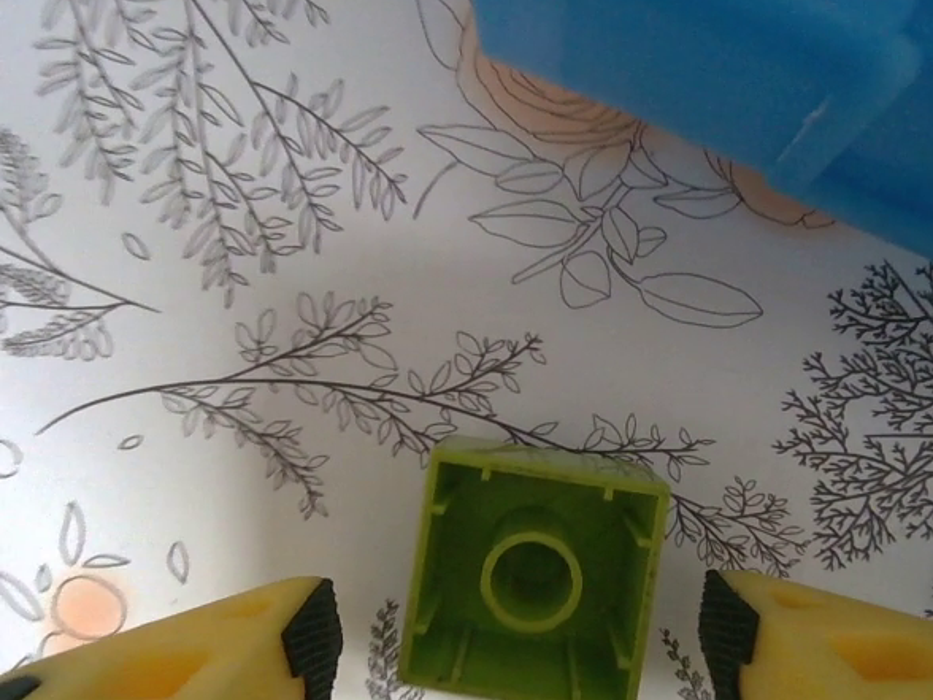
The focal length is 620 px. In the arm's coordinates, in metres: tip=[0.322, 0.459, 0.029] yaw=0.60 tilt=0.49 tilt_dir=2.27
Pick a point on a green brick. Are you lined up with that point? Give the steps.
Green brick: at (533, 576)
Spot straight below the gripper: (520, 602)
Gap right in the image ~ 0.002 m
Gap up in the image ~ 0.005 m
Image right, in the arm's axes = (cos(yaw), sin(yaw)) = (cos(0.60), sin(0.60)) = (0.825, 0.565)
Image up, in the arm's axes = (-sin(yaw), cos(yaw)) = (-0.565, 0.825)
Move = gap right * image right + gap up * image up = 0.002 * (0.825, 0.565) + 0.005 * (-0.565, 0.825) = (-0.001, 0.005) m
Target = tip + move = (0.322, 0.459) + (-0.001, 0.005) = (0.321, 0.464) m
Length of the move = sqrt((-0.001)**2 + 0.005**2) = 0.005 m
Lined up (within 0.02 m)? 0.005 < 0.02, so yes
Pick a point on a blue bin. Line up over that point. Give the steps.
Blue bin: at (865, 96)
Spot straight below the gripper: (520, 602)
Gap right in the image ~ 0.034 m
Gap up in the image ~ 0.058 m
Image right, in the arm's axes = (cos(yaw), sin(yaw)) = (cos(0.60), sin(0.60)) = (0.825, 0.565)
Image up, in the arm's axes = (-sin(yaw), cos(yaw)) = (-0.565, 0.825)
Move = gap right * image right + gap up * image up = 0.034 * (0.825, 0.565) + 0.058 * (-0.565, 0.825) = (-0.005, 0.067) m
Target = tip + move = (0.322, 0.459) + (-0.005, 0.067) = (0.317, 0.526) m
Length of the move = sqrt((-0.005)**2 + 0.067**2) = 0.067 m
Already lined up (within 0.02 m)? 0.067 >= 0.02, so no
